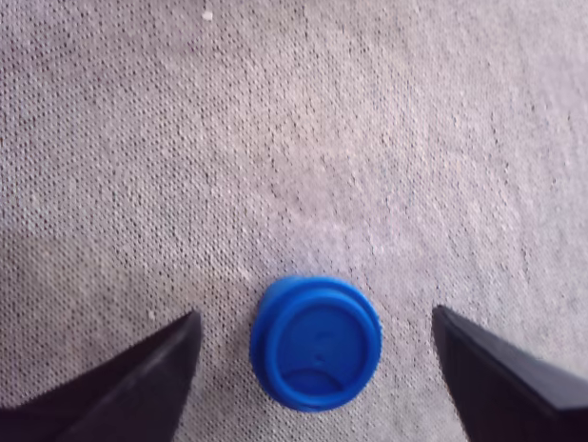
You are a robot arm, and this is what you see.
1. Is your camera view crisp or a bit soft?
A bit soft and grainy
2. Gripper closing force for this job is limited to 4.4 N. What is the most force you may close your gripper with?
4.4 N
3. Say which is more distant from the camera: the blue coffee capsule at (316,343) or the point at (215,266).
The point at (215,266)
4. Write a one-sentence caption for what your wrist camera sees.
A small round blue object sits on pale grey fabric between two dark gripper fingers.
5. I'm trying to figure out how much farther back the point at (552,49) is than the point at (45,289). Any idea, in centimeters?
About 3.1 centimeters
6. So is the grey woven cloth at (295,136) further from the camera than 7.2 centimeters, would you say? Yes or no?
Yes
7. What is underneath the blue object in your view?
Grey knit-textured fabric
